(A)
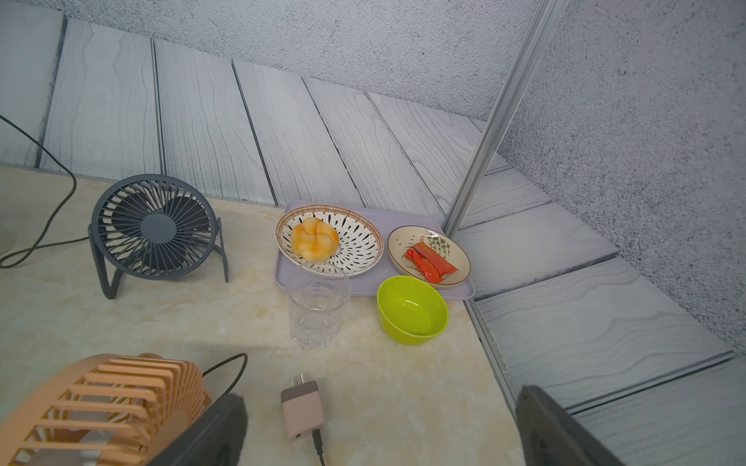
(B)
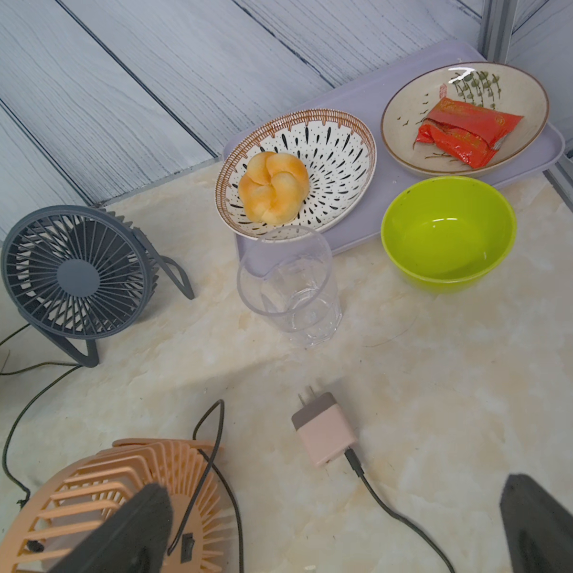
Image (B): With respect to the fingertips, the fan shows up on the left side of the frame.
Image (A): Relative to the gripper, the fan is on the left.
